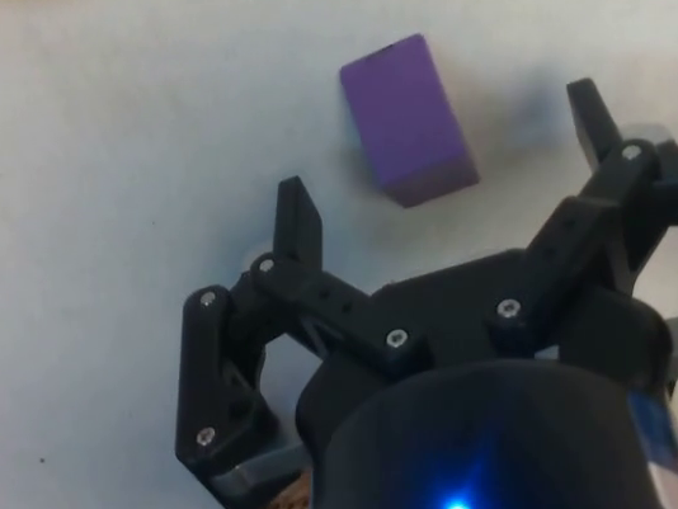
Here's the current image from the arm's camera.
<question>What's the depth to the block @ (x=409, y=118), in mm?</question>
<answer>235 millimeters</answer>
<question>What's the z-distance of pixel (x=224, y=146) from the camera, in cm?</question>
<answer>26.6 centimeters</answer>
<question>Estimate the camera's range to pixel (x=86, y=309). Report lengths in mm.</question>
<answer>311 millimeters</answer>
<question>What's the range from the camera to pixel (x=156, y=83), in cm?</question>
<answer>25.3 centimeters</answer>
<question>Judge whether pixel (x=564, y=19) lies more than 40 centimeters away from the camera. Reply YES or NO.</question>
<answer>NO</answer>
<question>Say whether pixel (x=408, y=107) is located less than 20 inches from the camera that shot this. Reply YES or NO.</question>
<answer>YES</answer>
